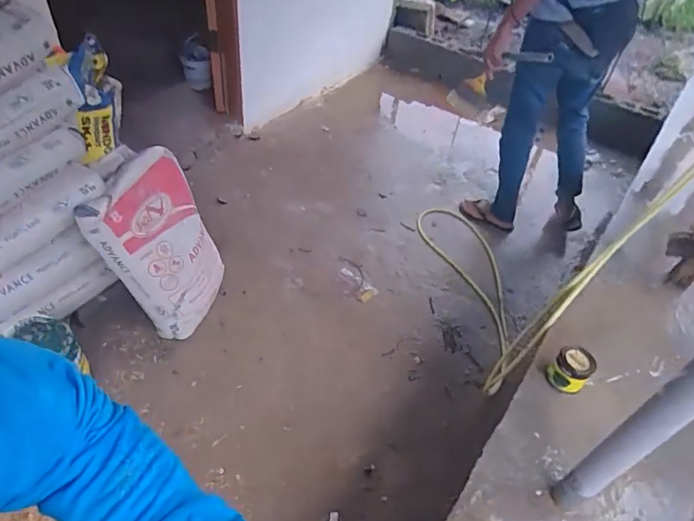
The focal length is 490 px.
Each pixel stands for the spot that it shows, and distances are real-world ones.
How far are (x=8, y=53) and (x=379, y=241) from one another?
1421mm

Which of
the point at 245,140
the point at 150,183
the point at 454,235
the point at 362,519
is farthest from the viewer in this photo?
the point at 245,140

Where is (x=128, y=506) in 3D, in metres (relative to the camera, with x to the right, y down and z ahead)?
(-0.154, 0.173, 0.337)

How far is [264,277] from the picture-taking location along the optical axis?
1867mm

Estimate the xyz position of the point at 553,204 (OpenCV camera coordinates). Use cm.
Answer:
(89.0, -24.4, 219.3)

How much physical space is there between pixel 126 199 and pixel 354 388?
0.898 meters

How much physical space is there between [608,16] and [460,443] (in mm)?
1341

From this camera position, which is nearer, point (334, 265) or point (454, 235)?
point (334, 265)

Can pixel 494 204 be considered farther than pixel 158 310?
Yes

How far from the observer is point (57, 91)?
3.757ft

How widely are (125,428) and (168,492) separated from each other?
0.061m

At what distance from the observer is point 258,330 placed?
170.1 cm

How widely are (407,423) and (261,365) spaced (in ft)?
1.632

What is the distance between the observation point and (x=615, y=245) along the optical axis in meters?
1.205

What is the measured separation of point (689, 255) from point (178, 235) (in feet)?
4.549

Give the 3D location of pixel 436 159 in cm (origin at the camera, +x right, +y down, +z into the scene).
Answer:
(45.0, -51.1, 253.0)

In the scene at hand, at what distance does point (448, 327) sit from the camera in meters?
1.805

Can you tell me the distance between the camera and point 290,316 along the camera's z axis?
68.83 inches

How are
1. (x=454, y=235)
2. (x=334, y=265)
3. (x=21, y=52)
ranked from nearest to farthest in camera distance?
(x=21, y=52)
(x=334, y=265)
(x=454, y=235)

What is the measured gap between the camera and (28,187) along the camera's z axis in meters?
1.179

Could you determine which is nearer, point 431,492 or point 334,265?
point 431,492

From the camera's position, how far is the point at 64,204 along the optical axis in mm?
1274

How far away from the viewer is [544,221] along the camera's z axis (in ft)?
7.128
